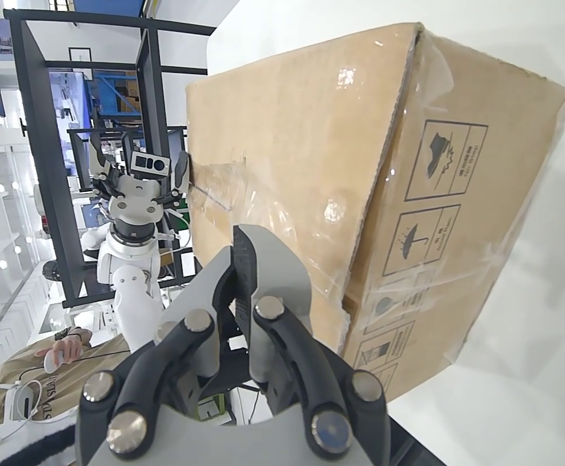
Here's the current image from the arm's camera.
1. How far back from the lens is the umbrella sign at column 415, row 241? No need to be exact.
Its depth is about 14 centimeters.
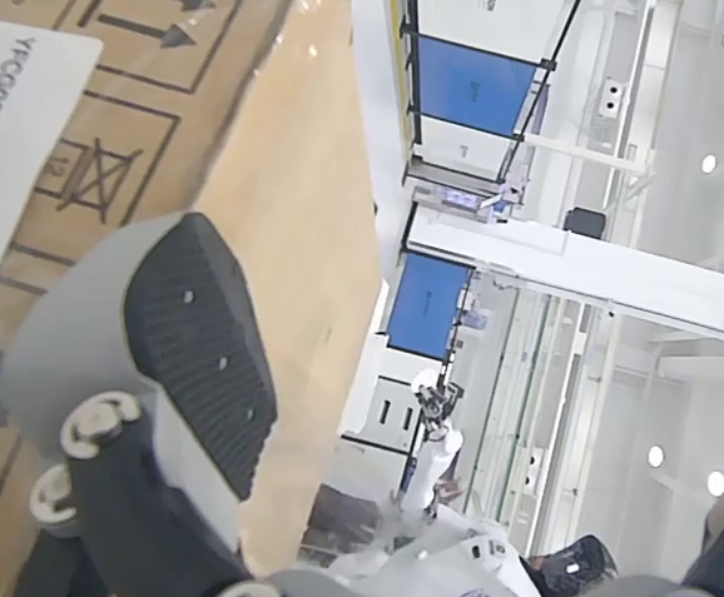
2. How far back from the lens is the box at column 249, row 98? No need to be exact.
Its depth is about 11 centimeters.
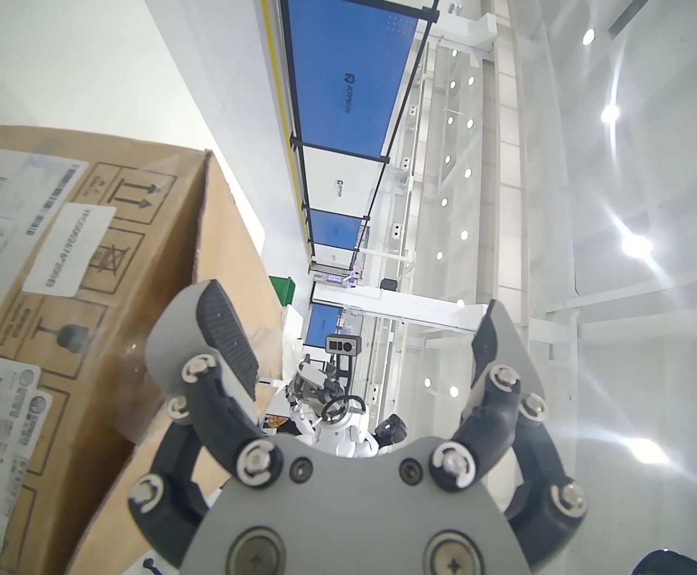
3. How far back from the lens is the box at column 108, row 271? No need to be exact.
Its depth is about 11 centimeters.
